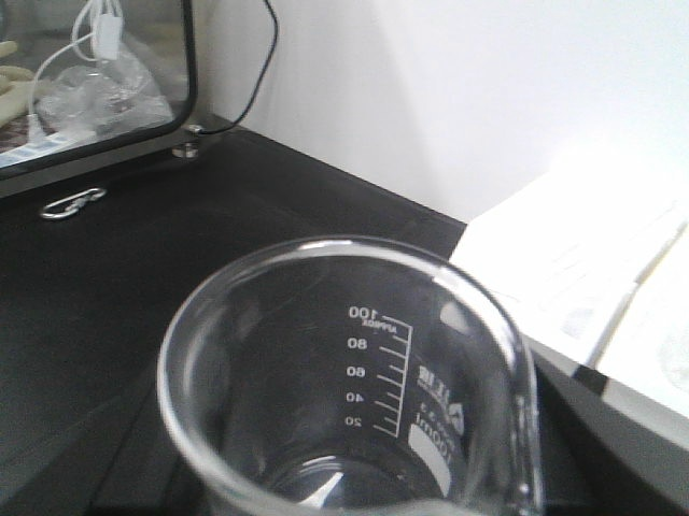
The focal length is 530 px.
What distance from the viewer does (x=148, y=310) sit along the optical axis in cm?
58.9

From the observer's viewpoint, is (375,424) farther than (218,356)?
Yes

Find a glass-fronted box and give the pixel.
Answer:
(98,75)

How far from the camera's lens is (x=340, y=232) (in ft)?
2.450

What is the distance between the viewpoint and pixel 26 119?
75.5 cm

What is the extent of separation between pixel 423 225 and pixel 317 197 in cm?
17.6

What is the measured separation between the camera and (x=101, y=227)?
72.7 cm

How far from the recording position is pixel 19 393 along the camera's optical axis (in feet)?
1.580

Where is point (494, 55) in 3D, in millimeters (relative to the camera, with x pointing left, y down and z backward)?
(-191, -236, -678)

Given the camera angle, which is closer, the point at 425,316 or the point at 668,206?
the point at 425,316

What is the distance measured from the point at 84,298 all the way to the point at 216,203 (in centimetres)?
26.1

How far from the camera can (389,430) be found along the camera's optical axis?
0.131 metres

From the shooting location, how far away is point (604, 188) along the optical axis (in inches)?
25.48

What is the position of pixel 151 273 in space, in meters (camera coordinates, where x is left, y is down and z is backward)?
(0.232, 0.038, -0.645)

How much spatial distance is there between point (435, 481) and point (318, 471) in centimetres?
2.9

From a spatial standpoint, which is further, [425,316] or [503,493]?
[425,316]

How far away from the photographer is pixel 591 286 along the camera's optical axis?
1.901 ft

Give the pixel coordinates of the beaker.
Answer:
(355, 388)

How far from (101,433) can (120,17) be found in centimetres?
81.0
